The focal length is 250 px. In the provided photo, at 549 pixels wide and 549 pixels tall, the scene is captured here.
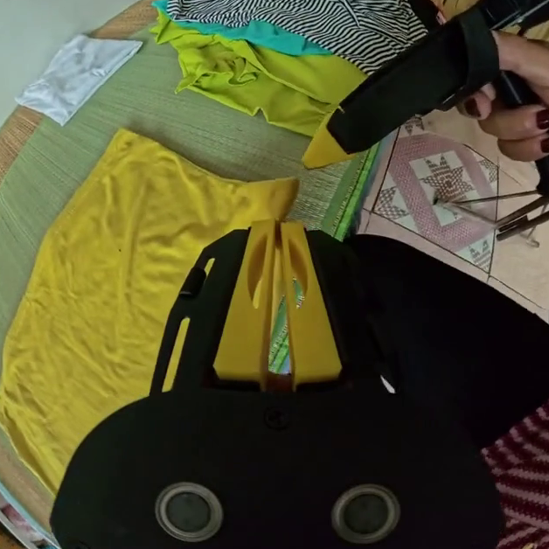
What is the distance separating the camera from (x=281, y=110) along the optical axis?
35.2 centimetres

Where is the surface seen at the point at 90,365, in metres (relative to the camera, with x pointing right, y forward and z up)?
(-0.291, 0.320, -0.158)

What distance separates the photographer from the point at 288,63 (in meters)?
0.36

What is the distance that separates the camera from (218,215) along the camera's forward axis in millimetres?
326

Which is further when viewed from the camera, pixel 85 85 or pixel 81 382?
pixel 85 85

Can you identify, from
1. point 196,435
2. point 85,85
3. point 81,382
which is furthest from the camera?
point 85,85

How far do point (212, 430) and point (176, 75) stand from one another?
643 millimetres

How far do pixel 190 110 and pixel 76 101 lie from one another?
351mm

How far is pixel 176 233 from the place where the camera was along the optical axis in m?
0.33

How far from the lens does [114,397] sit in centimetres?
31.1

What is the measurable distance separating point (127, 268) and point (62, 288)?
0.16 meters

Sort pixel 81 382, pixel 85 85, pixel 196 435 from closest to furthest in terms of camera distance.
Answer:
1. pixel 196 435
2. pixel 81 382
3. pixel 85 85

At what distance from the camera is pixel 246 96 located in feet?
1.19

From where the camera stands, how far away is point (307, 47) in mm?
358

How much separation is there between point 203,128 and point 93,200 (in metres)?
0.25

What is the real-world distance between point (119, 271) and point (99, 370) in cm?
16.2

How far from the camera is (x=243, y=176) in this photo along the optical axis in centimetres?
34.9

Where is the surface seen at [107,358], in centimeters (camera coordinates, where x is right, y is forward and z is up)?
(-25.4, 32.0, -13.9)

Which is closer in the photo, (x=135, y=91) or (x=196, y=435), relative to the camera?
(x=196, y=435)

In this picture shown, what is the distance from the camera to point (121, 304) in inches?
13.12

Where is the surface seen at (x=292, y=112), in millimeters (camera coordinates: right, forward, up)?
(29, 349, 268)

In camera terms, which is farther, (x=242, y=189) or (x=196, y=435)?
(x=242, y=189)

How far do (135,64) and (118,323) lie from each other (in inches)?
26.03
